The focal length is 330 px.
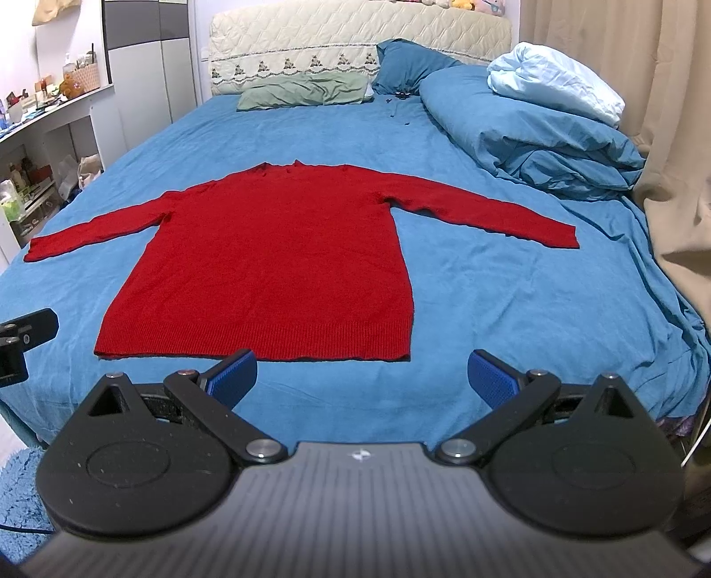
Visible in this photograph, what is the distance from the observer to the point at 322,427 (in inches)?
11.53

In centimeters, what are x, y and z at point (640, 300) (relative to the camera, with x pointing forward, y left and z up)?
(41.4, -47.6, -3.0)

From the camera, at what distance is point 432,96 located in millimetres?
1098

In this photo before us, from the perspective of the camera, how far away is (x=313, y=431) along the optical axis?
11.38 inches

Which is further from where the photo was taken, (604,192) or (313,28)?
(313,28)

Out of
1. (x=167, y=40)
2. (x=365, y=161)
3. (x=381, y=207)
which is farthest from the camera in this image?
(x=167, y=40)

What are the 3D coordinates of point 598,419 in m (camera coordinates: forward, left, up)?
(0.057, -0.054, -0.031)

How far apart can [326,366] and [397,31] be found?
1.807 metres

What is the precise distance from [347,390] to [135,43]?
1.727m

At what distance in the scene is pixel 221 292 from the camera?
439 millimetres

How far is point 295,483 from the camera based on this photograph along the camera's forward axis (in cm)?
4.9

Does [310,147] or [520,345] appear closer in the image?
[520,345]

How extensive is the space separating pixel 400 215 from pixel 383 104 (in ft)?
3.728

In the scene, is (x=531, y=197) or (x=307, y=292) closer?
(x=307, y=292)

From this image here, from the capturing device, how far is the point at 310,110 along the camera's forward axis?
1363 mm

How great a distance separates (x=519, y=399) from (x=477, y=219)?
0.561 meters

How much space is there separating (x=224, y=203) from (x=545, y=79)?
812 mm

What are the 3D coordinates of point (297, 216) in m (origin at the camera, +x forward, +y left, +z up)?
(0.607, 0.118, 0.124)

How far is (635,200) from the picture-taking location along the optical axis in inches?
26.56

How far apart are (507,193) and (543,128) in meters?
0.186

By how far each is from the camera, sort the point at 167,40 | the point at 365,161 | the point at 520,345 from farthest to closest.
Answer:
the point at 167,40
the point at 365,161
the point at 520,345

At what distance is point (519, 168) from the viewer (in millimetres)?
706

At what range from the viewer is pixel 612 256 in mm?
515
